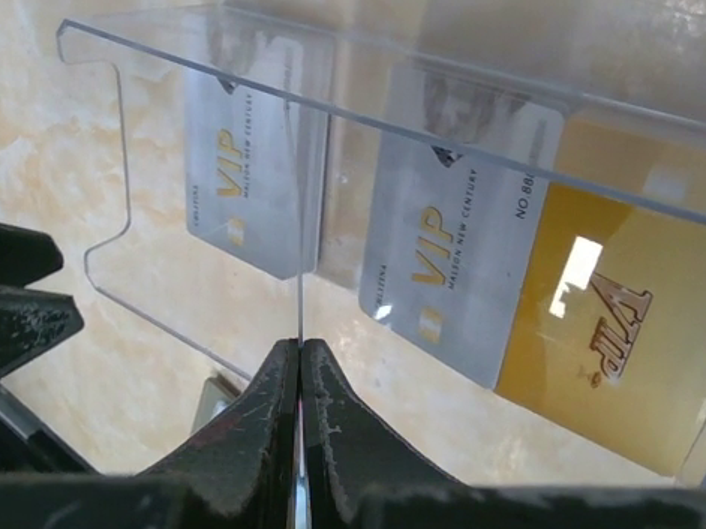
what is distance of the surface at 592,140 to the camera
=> 0.161m.
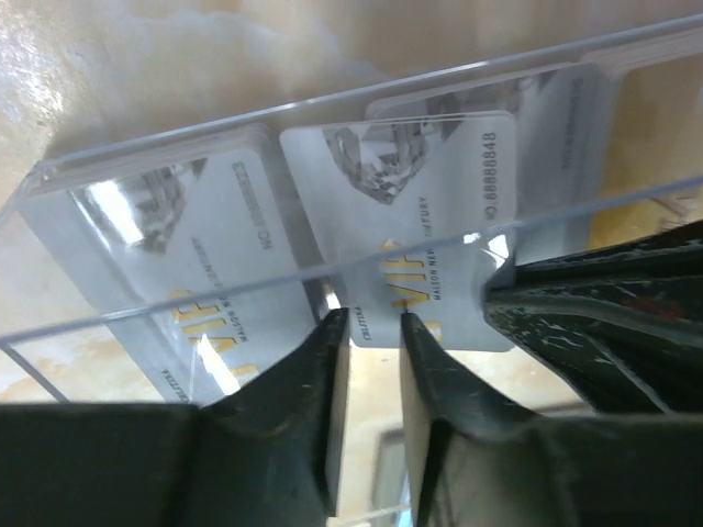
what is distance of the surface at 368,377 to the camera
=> 0.192m.
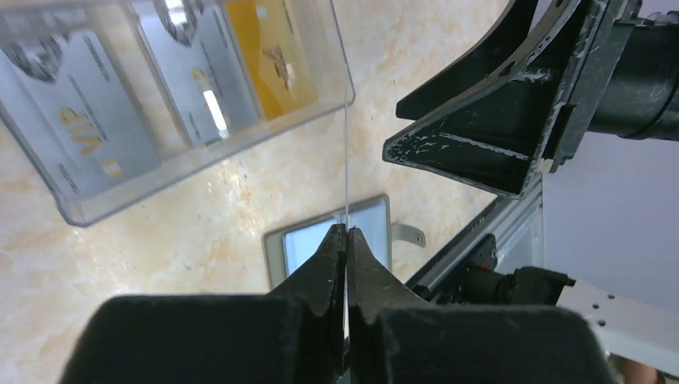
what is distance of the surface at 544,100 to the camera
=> 0.162m.
